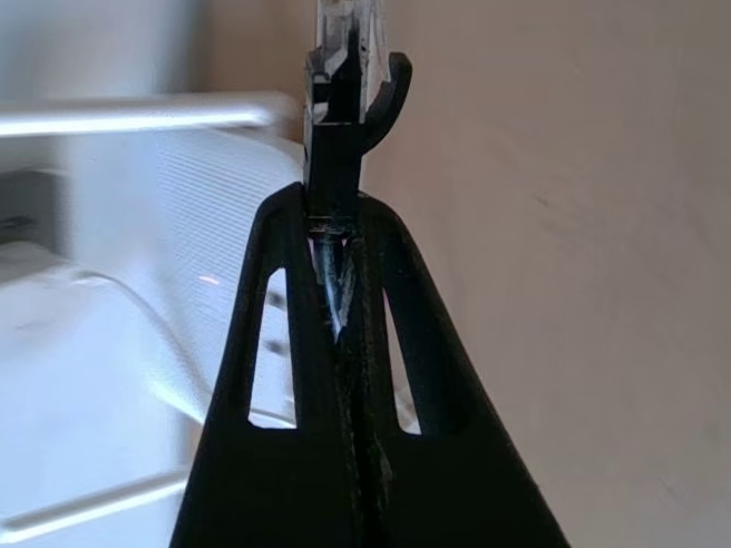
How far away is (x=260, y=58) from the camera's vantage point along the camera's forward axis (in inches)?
18.58

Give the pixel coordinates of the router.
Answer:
(207, 246)

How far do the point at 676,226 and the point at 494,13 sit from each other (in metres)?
0.138

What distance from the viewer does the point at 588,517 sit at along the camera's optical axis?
0.402 metres

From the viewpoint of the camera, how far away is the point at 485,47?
1.275ft

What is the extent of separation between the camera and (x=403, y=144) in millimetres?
432

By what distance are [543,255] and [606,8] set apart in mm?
122

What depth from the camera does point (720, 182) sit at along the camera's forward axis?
332 mm

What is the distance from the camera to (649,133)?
1.136ft

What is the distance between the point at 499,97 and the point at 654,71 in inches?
3.00

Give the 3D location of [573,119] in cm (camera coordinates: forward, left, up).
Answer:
(36.7, -9.9, 7.5)

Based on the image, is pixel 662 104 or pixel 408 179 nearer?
pixel 662 104

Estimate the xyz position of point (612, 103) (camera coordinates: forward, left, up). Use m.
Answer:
(0.354, -0.113, 0.080)

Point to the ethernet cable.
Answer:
[344,71]

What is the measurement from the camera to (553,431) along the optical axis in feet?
1.330

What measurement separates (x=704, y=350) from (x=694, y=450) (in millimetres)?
49

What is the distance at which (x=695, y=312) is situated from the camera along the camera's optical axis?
13.73 inches
